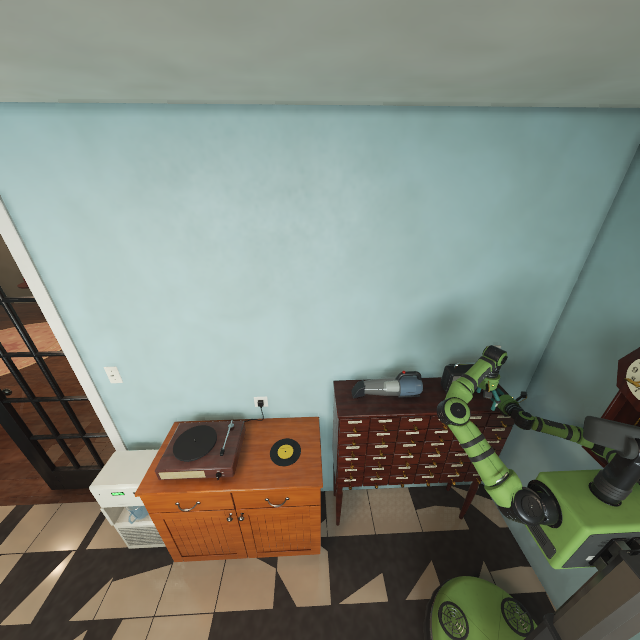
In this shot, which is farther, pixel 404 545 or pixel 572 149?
pixel 404 545

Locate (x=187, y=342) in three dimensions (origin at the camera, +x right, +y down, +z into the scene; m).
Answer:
(-0.711, 0.121, 1.432)

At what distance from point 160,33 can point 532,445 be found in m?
2.398

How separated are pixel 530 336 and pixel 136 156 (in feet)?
6.881

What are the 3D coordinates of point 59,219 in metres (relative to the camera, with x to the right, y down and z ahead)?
(-1.104, -0.426, 1.130)

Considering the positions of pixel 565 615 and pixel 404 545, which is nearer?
pixel 565 615

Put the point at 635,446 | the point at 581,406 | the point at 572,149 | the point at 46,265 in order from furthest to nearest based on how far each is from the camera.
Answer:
the point at 581,406 > the point at 46,265 > the point at 572,149 > the point at 635,446

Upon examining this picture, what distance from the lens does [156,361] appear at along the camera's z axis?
1478 millimetres

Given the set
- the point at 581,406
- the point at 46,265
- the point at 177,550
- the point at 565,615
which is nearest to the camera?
the point at 565,615

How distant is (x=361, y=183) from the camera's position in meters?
1.117

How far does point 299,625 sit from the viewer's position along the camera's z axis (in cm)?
146.6

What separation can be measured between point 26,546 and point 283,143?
9.703ft

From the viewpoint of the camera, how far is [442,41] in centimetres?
54.5

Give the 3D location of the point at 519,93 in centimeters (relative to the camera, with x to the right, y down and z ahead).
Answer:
(64.9, -73.6, 86.7)

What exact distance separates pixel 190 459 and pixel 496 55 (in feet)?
6.019

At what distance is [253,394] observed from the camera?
5.308 ft

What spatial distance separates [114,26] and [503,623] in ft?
8.313

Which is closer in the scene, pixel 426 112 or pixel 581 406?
pixel 426 112

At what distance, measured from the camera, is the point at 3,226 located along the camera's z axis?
44.06 inches

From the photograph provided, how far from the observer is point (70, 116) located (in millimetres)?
975

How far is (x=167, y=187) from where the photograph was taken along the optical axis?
1.093 metres

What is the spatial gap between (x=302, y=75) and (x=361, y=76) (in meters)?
0.160

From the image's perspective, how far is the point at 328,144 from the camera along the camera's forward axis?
1049 mm
